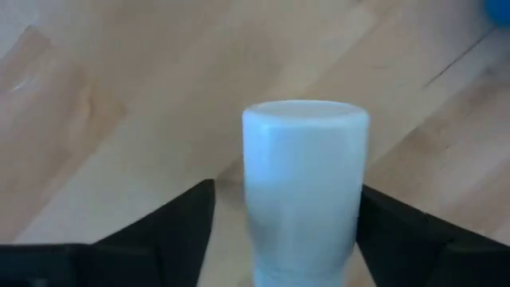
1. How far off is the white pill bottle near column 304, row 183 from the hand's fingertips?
The gap between the jaw tips and the white pill bottle near column 304, row 183 is about 3.8 centimeters.
